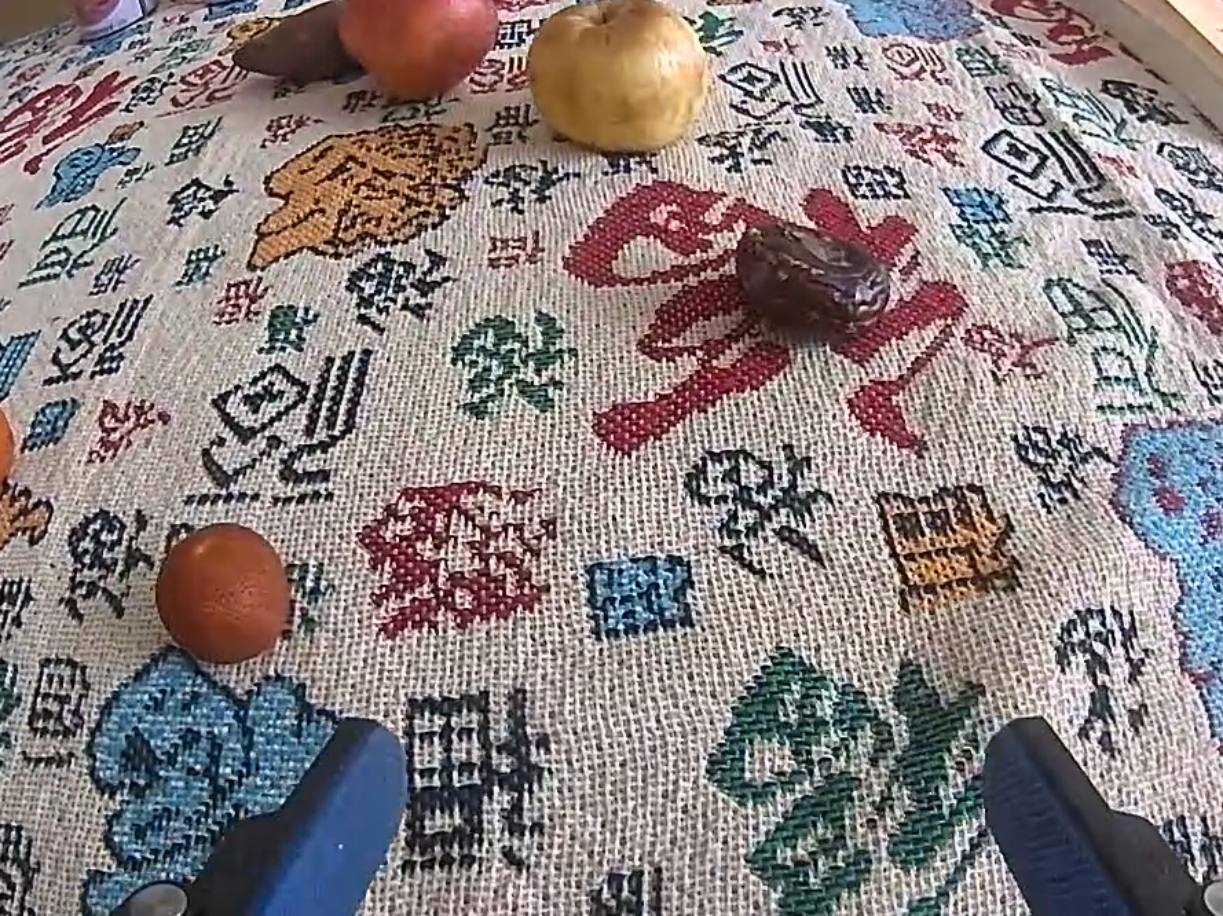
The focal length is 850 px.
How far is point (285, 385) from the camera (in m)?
0.230
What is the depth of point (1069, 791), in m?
0.088
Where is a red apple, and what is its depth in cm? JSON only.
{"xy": [418, 22], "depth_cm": 29.1}
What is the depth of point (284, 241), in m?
0.270
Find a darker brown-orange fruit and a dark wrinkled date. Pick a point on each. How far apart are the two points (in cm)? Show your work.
Darker brown-orange fruit: pixel (220, 587), depth ~ 16.2 cm
Dark wrinkled date: pixel (809, 284), depth ~ 22.1 cm
Gap across the image ~ 15.4 cm
Depth gap = 22.1 - 16.2 = 5.9 cm
Distance = sqrt(gap across the image**2 + depth gap**2) = sqrt(15.4**2 + 5.9**2) = 16.5 cm
